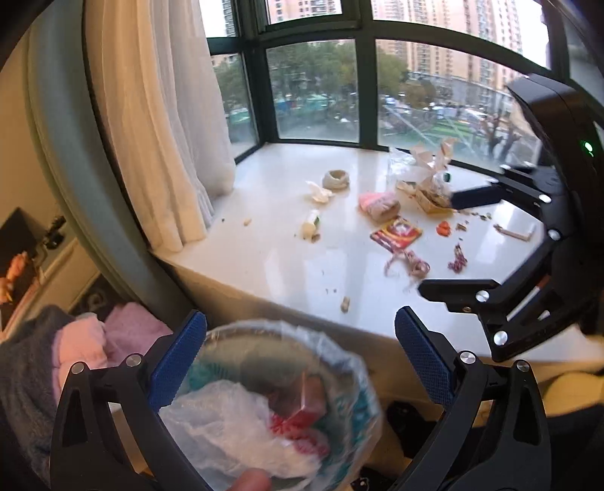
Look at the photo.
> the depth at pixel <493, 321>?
The depth is 0.081 meters.
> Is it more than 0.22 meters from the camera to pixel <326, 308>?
yes
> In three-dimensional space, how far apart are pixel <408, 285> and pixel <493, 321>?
Close to 0.344 meters.
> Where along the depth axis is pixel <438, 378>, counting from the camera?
0.066 meters or so.
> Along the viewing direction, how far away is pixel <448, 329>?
Looks like 0.325 meters.
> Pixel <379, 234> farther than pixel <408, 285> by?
Something like 0.113 meters.
